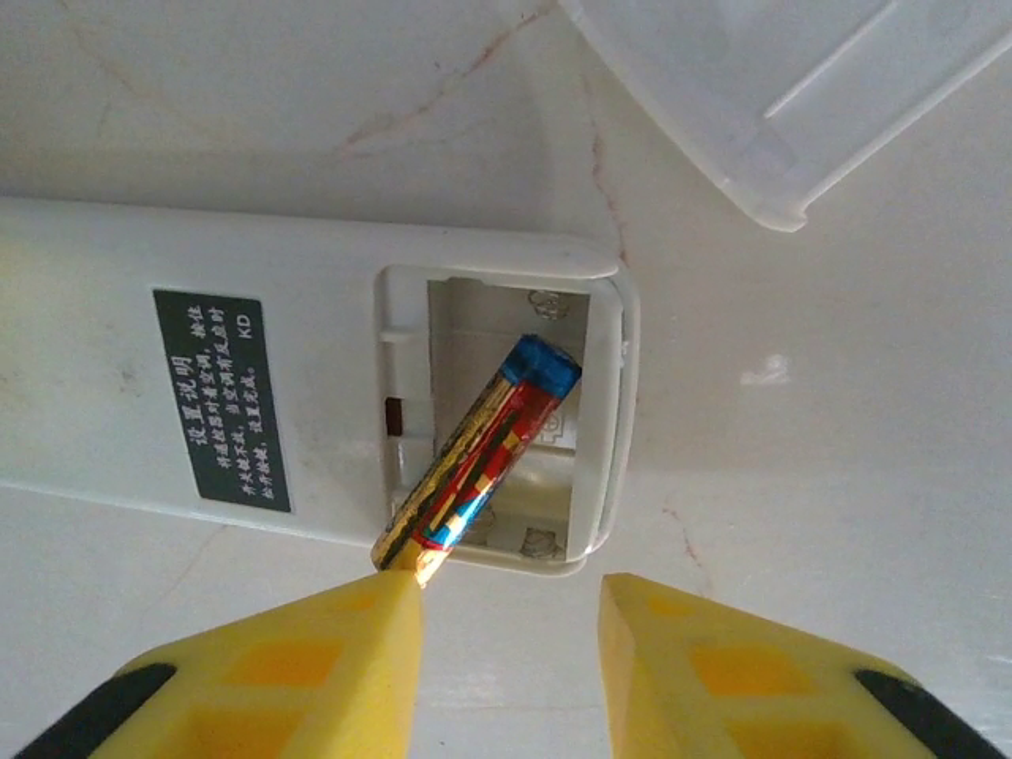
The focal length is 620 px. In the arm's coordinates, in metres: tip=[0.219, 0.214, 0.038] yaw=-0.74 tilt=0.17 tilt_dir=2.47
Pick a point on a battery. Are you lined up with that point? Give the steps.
Battery: at (535, 378)
Spot straight below the gripper: (521, 556)
Error right in the image ≈ 0.001 m
Error up in the image ≈ 0.031 m
Image right, in the arm's axes = (cos(yaw), sin(yaw)) = (cos(-0.74), sin(-0.74)) = (0.738, -0.674)
Image up, in the arm's axes = (-sin(yaw), cos(yaw)) = (0.674, 0.738)
Move = error right · image right + error up · image up = 0.001 · (0.738, -0.674) + 0.031 · (0.674, 0.738) = (0.022, 0.022) m
Target = tip + move = (0.219, 0.214) + (0.022, 0.022) = (0.241, 0.236) m
Length of the move = √(0.022² + 0.022²) = 0.031 m
Lined up (within 0.02 m)? 0.031 ≥ 0.02, so no
